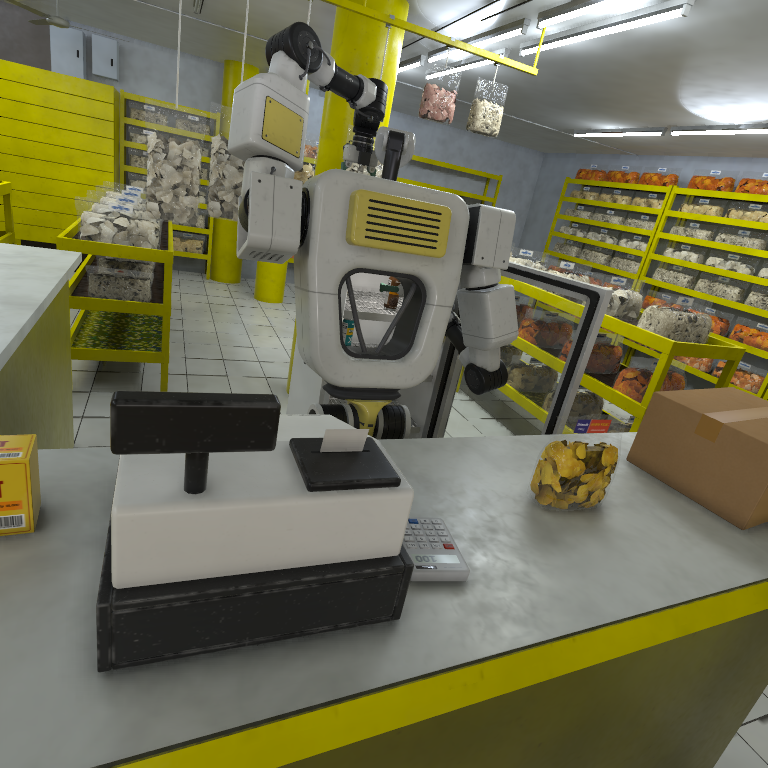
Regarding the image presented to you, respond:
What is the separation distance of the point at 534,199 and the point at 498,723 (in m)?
8.429

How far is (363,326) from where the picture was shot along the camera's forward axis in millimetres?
2290

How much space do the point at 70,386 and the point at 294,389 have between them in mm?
1158

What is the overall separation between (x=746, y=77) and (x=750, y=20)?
0.879m

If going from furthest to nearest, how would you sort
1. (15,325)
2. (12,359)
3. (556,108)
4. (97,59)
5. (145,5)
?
(97,59), (556,108), (145,5), (12,359), (15,325)

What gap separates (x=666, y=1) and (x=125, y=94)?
5.454 m

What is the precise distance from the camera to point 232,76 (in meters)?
5.769

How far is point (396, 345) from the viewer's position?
1.358 metres

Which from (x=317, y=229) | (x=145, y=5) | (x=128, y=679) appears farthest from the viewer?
(x=145, y=5)

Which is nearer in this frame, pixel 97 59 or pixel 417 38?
pixel 417 38

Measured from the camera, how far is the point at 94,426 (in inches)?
111.50

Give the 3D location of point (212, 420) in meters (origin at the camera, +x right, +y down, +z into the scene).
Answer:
(-0.173, 0.037, 0.506)

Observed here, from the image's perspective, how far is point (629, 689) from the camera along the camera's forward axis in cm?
113.3

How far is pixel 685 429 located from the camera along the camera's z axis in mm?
1194

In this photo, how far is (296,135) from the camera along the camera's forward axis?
3.736 ft

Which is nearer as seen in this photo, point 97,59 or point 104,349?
point 104,349

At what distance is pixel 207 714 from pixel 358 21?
331.3cm

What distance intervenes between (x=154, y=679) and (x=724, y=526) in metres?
1.140

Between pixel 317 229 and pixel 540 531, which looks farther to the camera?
pixel 317 229

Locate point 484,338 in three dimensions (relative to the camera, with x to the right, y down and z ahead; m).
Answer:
(0.280, -0.127, 1.397)

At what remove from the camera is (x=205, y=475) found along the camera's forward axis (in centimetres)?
53.6

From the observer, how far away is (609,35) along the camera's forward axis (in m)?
2.783

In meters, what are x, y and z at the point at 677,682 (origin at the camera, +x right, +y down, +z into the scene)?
(0.711, 0.723, 1.217)
